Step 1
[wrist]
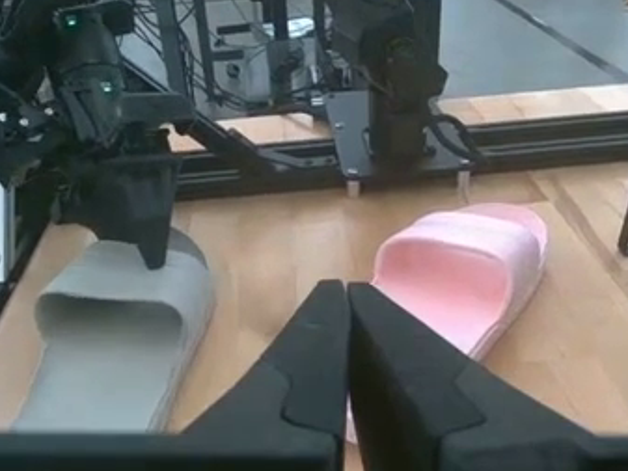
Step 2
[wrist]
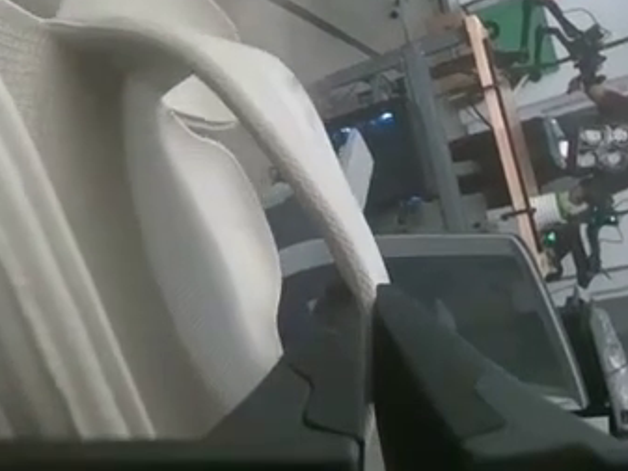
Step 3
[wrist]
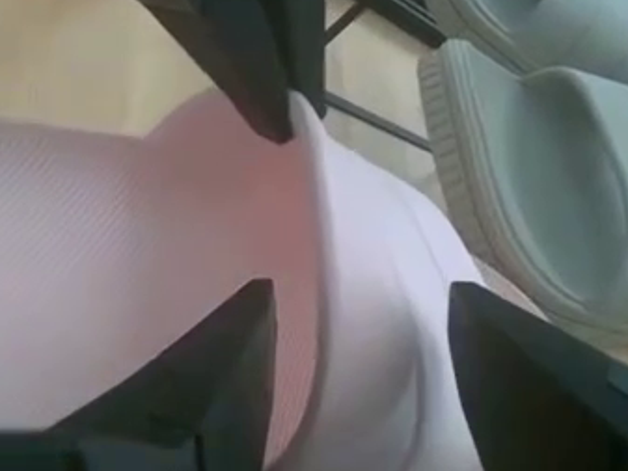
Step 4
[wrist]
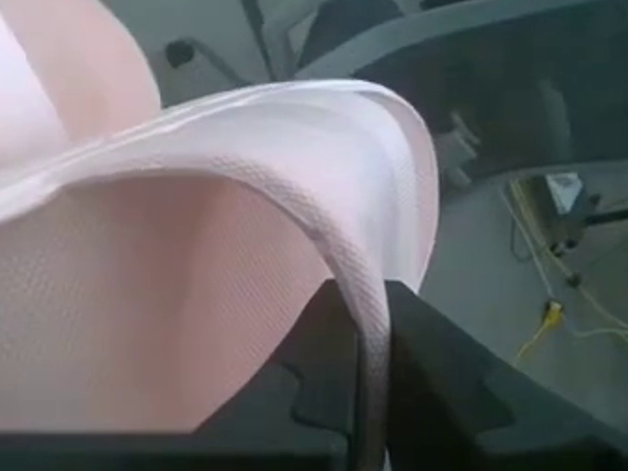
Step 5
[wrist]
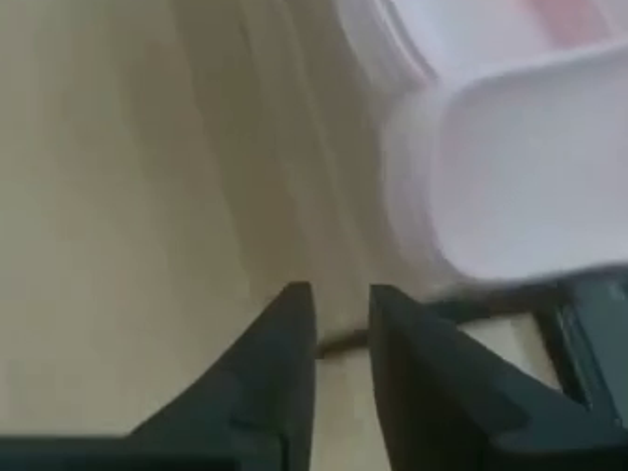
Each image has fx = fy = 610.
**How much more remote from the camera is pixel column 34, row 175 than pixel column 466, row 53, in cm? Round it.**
8

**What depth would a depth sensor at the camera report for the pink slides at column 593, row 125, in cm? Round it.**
22

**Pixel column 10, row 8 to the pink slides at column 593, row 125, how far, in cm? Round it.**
30

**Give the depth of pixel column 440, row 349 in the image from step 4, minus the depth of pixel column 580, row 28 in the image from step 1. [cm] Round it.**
-343

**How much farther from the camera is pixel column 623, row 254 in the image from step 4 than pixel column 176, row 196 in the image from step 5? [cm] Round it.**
335

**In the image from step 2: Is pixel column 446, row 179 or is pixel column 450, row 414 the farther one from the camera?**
pixel column 446, row 179

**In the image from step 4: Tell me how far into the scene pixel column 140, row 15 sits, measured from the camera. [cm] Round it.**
146

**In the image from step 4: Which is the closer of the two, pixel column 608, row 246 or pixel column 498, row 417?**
pixel column 498, row 417

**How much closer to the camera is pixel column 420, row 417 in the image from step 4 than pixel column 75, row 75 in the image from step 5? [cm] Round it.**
26

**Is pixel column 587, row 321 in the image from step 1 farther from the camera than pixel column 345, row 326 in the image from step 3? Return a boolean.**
True

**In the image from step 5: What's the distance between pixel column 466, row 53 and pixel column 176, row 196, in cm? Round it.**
19

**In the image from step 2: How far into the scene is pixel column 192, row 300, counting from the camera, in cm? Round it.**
13

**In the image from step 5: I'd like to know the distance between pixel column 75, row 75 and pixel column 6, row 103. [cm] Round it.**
4

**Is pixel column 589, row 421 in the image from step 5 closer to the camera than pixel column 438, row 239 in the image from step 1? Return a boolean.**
True

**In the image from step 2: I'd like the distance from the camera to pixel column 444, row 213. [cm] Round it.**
288

